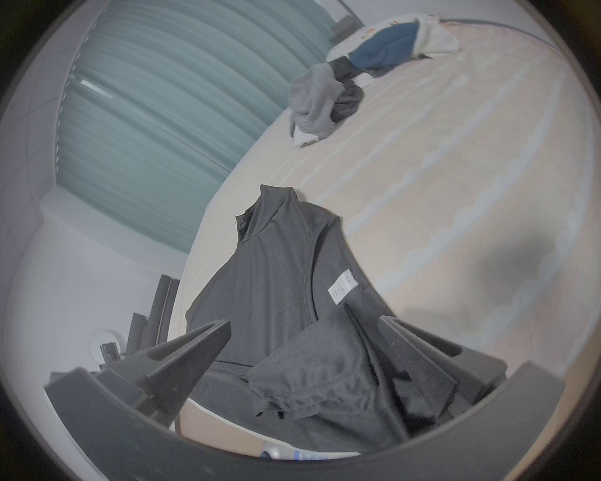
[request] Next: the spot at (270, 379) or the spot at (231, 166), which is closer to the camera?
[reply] the spot at (270, 379)
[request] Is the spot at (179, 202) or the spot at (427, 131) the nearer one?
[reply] the spot at (427, 131)
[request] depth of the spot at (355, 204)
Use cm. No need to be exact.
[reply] 19 cm
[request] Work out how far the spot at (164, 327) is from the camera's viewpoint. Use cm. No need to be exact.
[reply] 148 cm
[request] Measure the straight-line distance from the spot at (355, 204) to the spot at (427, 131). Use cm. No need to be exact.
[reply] 14 cm
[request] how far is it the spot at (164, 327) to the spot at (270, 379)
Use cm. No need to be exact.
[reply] 229 cm
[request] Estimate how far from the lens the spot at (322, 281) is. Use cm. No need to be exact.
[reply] 18 cm
